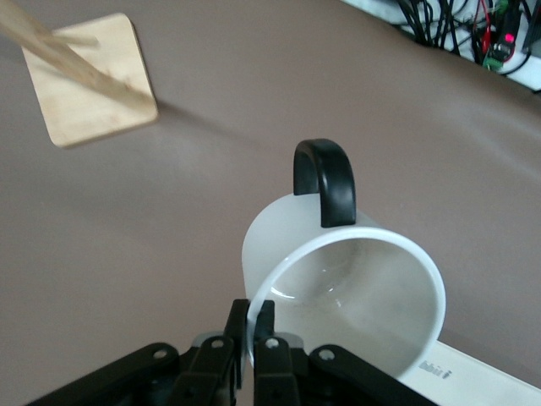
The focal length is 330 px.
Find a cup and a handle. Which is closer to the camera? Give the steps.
Cup: pixel (350, 283), depth ~ 21.8 cm
Handle: pixel (322, 168), depth ~ 13.9 cm
Depths: 13.9 < 21.8
Answer: handle
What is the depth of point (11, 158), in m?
0.484
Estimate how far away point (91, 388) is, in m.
0.093
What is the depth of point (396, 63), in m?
0.504
